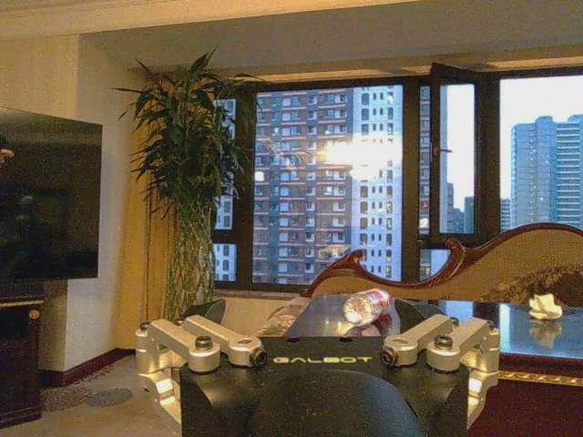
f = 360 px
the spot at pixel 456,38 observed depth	2.02 m
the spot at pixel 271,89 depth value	2.64 m
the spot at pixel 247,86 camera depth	2.60 m
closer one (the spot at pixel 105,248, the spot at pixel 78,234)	the spot at pixel 78,234
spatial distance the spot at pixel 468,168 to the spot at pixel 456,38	0.86 m
